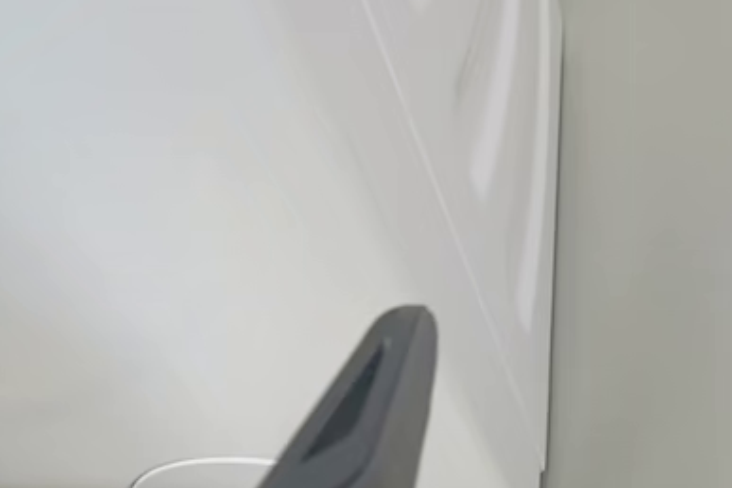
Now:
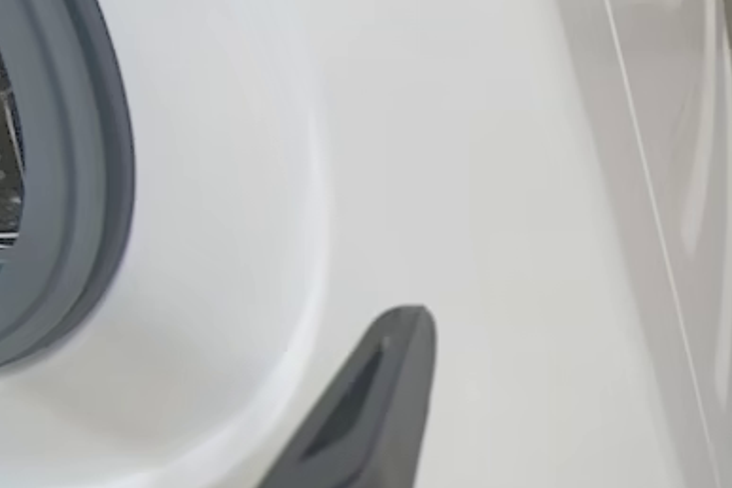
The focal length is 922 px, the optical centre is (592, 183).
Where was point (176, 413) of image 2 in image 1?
out of view
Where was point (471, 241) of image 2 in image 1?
out of view
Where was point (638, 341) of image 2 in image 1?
[303, 76]
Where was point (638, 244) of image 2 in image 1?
out of view
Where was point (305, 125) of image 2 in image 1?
out of view
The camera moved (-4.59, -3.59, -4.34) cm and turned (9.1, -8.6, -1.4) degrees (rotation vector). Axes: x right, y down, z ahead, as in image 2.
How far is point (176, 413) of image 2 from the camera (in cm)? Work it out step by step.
In image 1: out of view, so can't triangulate
Estimated depth ≈ 33.1 cm
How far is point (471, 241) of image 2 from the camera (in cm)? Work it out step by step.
In image 1: out of view, so can't triangulate
Estimated depth ≈ 24.2 cm
